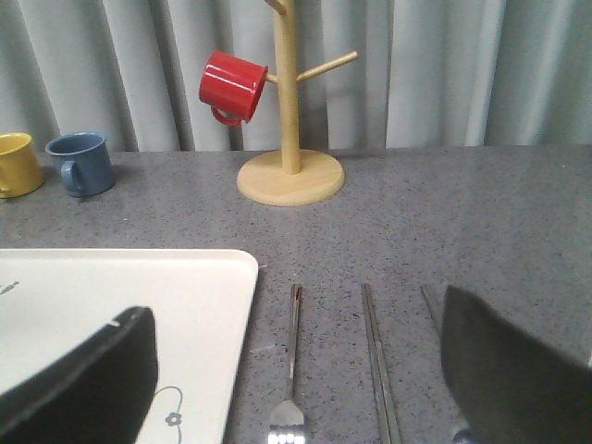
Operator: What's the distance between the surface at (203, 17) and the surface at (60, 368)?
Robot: Approximately 662 millimeters.
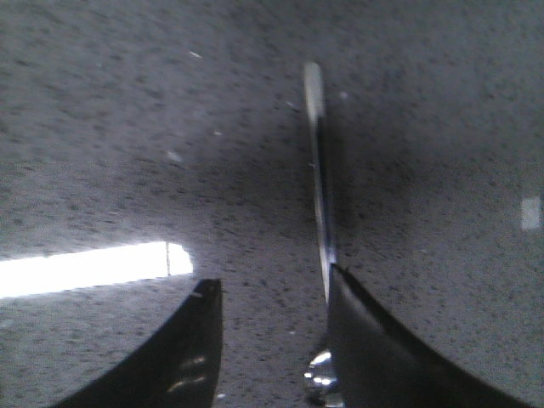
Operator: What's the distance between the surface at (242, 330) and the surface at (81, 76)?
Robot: Approximately 144 millimeters.
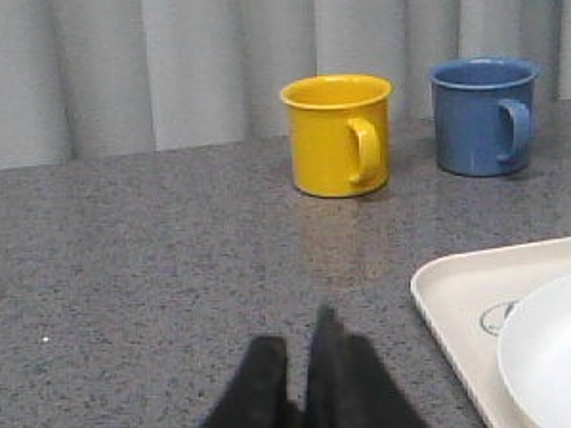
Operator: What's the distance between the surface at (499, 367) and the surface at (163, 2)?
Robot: Approximately 444 millimeters.
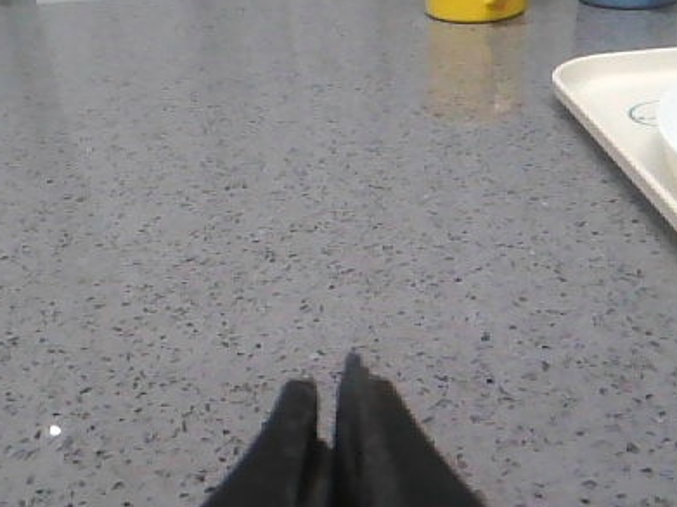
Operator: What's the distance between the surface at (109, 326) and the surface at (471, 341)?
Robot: Approximately 111 millimeters.
